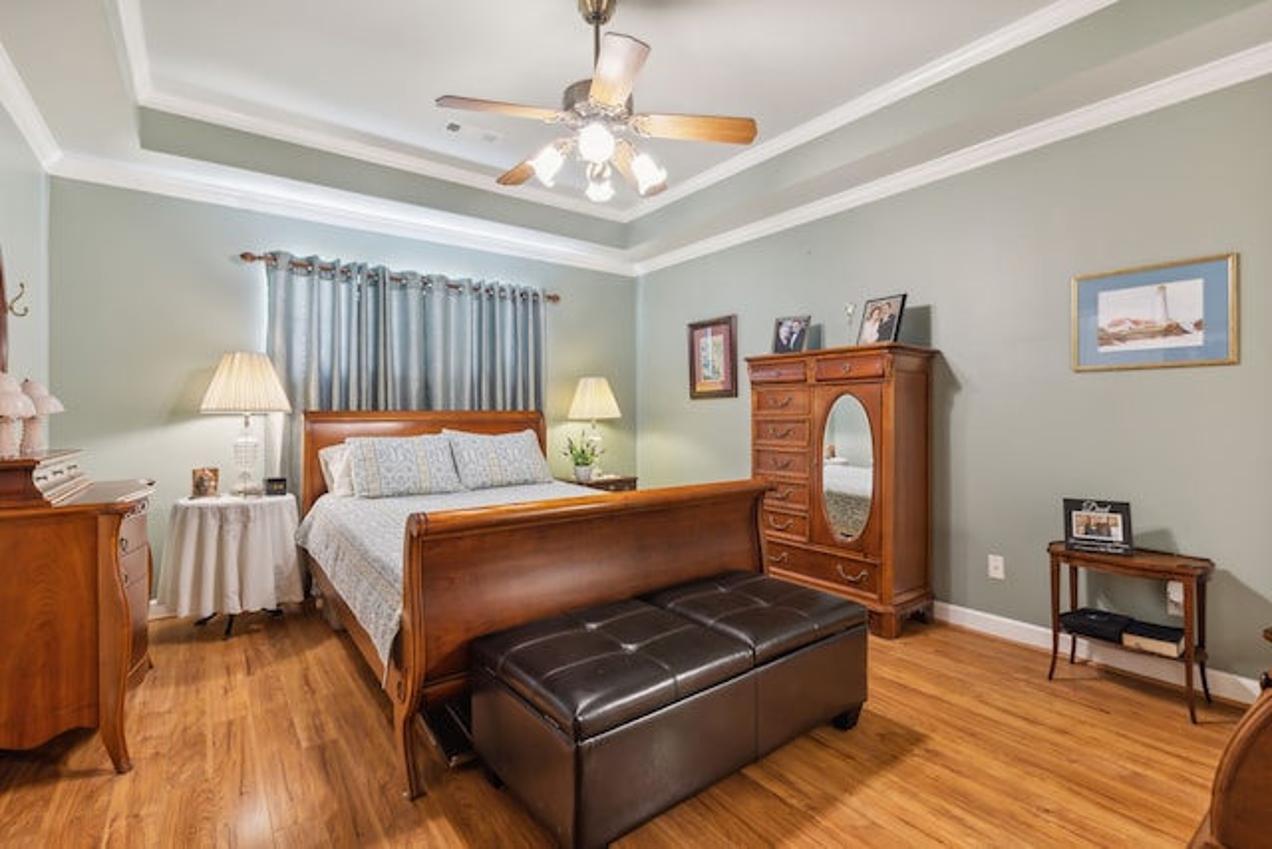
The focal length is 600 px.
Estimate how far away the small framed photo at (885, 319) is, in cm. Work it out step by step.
Opposite edges: (882, 297), (881, 343)
True size ≈ 27.2 cm
Size in the image = √((882 − 881)² + (343 − 297)²) = 46 px
Distance = focal length × true size ÷ size in the image = 600 × 27.2 ÷ 46 = 354.8 cm
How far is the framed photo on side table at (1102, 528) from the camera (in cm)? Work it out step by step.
Opposite edges: (1064, 524), (1131, 524)
True size ≈ 29.8 cm
Size in the image = 1131 − 1064 = 67 px
Distance = focal length × true size ÷ size in the image = 600 × 29.8 ÷ 67 = 266.9 cm
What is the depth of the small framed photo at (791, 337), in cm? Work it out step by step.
Opposite edges: (773, 334), (808, 334)
True size ≈ 23.7 cm
Size in the image = 808 − 773 = 35 px
Distance = focal length × true size ÷ size in the image = 600 × 23.7 ÷ 35 = 406.3 cm
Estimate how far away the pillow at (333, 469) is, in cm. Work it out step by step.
Opposite edges: (332, 445), (340, 496)
True size ≈ 31.8 cm
Size in the image = √((340 − 332)² + (496 − 445)²) = 52 px
Distance = focal length × true size ÷ size in the image = 600 × 31.8 ÷ 52 = 366.9 cm
